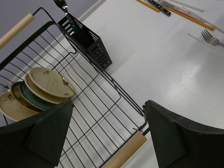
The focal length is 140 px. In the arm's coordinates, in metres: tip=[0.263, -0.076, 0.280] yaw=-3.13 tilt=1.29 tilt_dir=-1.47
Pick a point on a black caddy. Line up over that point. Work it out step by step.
Black caddy: at (92, 45)
Where the gripper would land: (139, 126)
Error right in the picture ≈ -0.077 m
Error up in the picture ≈ 0.172 m
Picture right, in the arm's axes = (cos(yaw), sin(yaw)) = (cos(-3.13), sin(-3.13)) = (-1.000, -0.012)
Picture up, in the arm's axes = (-sin(yaw), cos(yaw)) = (0.012, -1.000)
Move = error right · picture right + error up · picture up = -0.077 · (-1.000, -0.012) + 0.172 · (0.012, -1.000) = (0.079, -0.171) m
New position = tip + move = (0.263, -0.076) + (0.079, -0.171) = (0.342, -0.247) m
Distance to move = √(0.079² + (-0.171)²) = 0.188 m
Lined up to begin with (within 0.02 m)? 0.188 ≥ 0.02, so no
